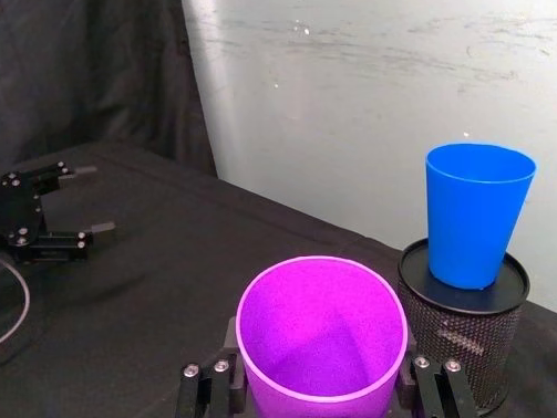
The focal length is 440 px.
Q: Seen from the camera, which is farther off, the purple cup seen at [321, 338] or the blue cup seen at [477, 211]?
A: blue cup
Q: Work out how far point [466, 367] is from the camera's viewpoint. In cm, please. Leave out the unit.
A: 28.4
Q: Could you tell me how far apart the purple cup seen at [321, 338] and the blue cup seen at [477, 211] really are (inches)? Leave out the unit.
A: 5.2
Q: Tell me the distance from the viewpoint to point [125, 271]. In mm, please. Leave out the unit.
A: 481
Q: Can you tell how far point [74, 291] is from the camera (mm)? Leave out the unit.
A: 456
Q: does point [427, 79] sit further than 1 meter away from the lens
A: no
